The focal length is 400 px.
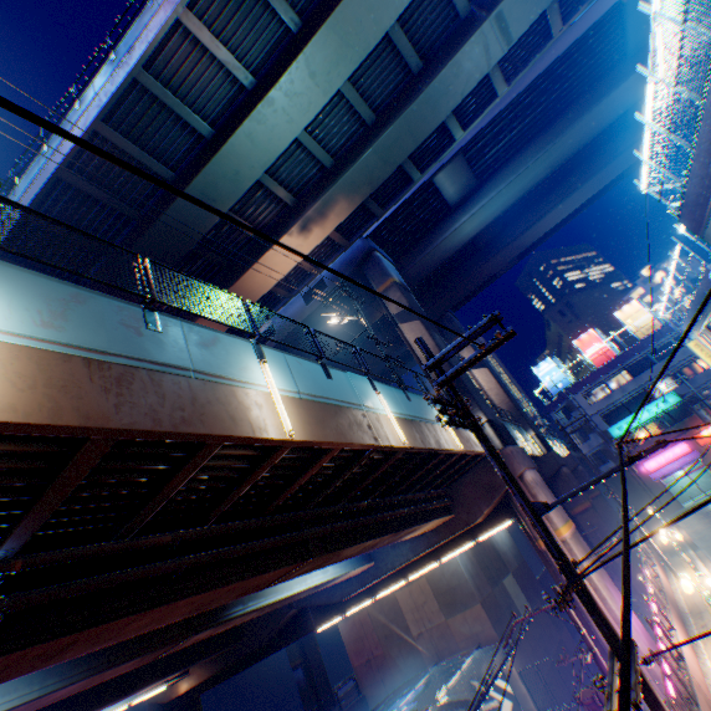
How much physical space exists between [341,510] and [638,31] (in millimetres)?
32062

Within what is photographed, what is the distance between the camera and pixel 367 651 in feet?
104

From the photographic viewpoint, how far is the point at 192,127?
54.9 feet

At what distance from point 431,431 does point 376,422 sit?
13.3 feet

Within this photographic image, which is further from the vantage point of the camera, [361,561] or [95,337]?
[361,561]

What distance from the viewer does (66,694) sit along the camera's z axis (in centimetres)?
1146

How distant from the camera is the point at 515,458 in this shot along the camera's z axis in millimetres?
19537

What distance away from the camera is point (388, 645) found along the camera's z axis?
102 feet

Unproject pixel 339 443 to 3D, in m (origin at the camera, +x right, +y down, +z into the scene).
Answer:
(-0.35, 2.05, 9.41)

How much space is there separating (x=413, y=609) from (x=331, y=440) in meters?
27.9

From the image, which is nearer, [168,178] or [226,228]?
[168,178]

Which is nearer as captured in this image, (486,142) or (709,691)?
(709,691)

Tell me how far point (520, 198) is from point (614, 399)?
28.9 m

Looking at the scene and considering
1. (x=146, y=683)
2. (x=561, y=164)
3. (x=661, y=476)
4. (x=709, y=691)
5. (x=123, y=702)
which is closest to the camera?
(x=709, y=691)

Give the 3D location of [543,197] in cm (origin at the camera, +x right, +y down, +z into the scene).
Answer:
(1576, -1323, 3233)

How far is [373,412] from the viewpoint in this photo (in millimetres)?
11899

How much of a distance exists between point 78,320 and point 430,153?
2250 cm

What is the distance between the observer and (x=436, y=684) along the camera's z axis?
1125 inches

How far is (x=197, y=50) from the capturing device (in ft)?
48.6

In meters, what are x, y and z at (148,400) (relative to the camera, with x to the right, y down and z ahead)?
(-3.04, 0.66, 5.98)

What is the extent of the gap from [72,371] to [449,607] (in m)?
31.6

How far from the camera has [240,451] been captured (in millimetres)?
8070

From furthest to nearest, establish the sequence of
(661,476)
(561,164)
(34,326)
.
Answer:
(661,476) → (561,164) → (34,326)
